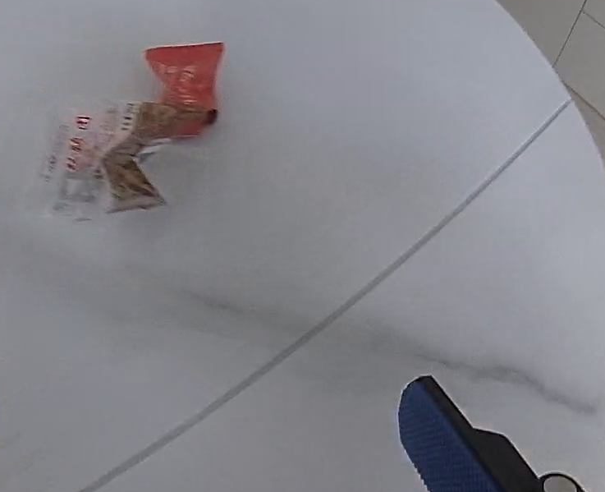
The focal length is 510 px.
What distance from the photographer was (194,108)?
0.32 metres

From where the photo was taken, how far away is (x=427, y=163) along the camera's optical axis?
34.8 cm

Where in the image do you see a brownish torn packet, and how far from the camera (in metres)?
(135, 186), 0.251 metres

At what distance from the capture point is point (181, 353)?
252 mm

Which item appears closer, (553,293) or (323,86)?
(553,293)

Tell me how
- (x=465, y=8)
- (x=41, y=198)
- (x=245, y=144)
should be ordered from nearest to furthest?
1. (x=41, y=198)
2. (x=245, y=144)
3. (x=465, y=8)

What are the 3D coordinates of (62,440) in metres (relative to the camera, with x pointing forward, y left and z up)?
(0.216, 0.115, -0.098)

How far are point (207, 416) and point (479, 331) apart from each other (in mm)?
163

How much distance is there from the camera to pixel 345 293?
284 millimetres

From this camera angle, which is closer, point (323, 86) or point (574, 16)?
point (323, 86)

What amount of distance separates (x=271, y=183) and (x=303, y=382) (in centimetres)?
12.8

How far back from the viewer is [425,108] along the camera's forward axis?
0.38 metres

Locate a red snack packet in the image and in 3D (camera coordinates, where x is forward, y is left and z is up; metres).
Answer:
[188,79], at (0.324, 0.074, 0.113)

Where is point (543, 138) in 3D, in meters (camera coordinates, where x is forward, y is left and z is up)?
(0.388, -0.208, 0.088)

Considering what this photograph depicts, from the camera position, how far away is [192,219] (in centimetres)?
29.4

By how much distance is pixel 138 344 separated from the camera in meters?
0.25

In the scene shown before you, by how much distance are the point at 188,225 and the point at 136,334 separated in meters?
0.07

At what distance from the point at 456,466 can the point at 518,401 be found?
0.20 metres

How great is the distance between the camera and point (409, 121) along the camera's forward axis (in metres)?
0.37

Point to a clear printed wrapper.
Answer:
(81, 157)
